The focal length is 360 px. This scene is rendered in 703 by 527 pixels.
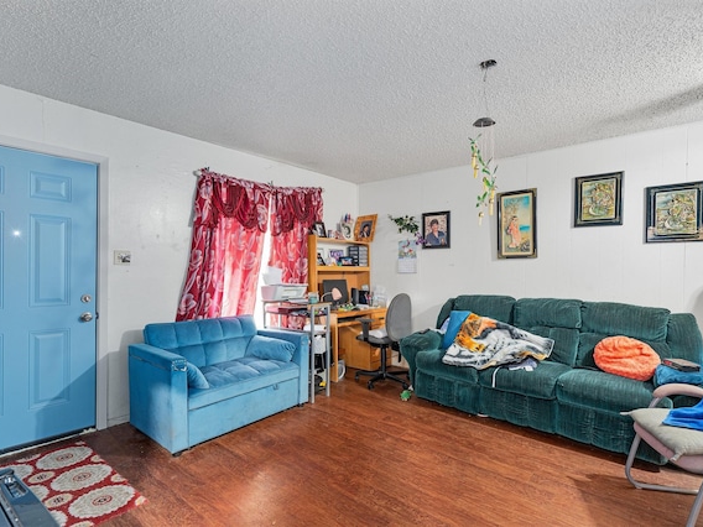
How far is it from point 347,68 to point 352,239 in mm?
3041

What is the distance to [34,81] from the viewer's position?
2501 mm

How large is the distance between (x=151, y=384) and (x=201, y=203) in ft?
5.48

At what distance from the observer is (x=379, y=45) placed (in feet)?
6.68

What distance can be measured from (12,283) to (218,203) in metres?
1.66

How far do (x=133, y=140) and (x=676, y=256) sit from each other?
4.85 meters

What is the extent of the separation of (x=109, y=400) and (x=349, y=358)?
104 inches

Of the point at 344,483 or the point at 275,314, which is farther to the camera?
the point at 275,314

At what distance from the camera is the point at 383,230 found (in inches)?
202

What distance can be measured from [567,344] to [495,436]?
43.7 inches

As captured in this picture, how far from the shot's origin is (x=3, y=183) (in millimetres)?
2588

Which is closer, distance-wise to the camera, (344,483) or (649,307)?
(344,483)

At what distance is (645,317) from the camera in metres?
3.03

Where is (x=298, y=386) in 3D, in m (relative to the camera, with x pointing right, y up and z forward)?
(-0.50, -1.16, 3.43)

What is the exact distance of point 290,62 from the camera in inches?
87.5

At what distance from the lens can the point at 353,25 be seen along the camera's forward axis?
73.8 inches

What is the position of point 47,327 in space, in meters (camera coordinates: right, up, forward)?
(-2.29, -0.48, 2.77)

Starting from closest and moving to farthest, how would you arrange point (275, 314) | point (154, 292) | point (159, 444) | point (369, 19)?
point (369, 19) → point (159, 444) → point (154, 292) → point (275, 314)

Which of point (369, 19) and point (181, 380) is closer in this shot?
point (369, 19)

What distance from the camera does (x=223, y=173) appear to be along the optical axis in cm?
379

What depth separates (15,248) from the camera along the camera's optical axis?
8.67ft

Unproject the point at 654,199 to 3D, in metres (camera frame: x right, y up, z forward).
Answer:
(2.73, 0.57, 3.22)

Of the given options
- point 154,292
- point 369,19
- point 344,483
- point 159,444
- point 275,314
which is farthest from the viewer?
point 275,314
